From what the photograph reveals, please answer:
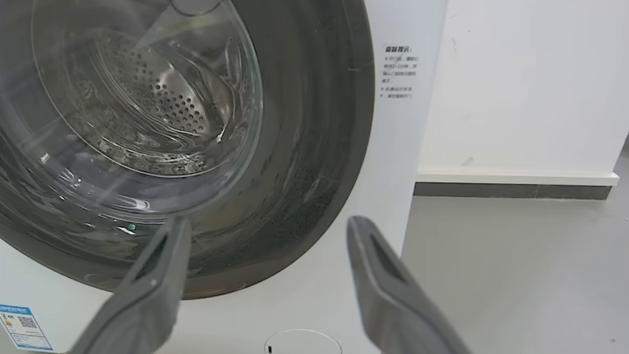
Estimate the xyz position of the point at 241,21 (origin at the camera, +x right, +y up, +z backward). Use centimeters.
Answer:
(-6.4, 13.4, -34.9)

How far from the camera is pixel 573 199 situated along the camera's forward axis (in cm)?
114.6

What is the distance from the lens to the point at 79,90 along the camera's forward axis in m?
0.439

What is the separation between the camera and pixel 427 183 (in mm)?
1130

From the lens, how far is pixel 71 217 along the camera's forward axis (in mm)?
446

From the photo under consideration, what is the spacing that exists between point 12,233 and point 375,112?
17.67 inches

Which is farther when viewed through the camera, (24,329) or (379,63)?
(24,329)

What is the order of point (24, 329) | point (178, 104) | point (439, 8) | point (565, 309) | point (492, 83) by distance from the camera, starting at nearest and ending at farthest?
point (439, 8) → point (178, 104) → point (24, 329) → point (565, 309) → point (492, 83)

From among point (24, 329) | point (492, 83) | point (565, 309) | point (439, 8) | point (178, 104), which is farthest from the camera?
point (492, 83)

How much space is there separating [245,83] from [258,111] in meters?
0.035

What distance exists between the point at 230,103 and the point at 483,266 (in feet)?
2.329

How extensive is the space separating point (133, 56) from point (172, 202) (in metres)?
0.169

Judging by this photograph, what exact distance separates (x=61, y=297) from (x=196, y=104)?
37.4 centimetres

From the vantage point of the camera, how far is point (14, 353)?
0.652 m

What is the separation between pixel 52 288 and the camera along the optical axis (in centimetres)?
53.7

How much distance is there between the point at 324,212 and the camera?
0.400 meters

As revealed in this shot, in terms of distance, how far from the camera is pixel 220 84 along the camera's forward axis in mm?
435

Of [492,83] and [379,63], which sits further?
[492,83]

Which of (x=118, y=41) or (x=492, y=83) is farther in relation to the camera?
(x=492, y=83)

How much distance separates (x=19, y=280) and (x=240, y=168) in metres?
0.407

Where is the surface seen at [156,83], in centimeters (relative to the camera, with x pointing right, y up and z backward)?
(-18.0, 10.7, -44.1)

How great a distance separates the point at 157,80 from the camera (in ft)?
1.441

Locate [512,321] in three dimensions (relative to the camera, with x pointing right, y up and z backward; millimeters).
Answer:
(367, -270, -775)
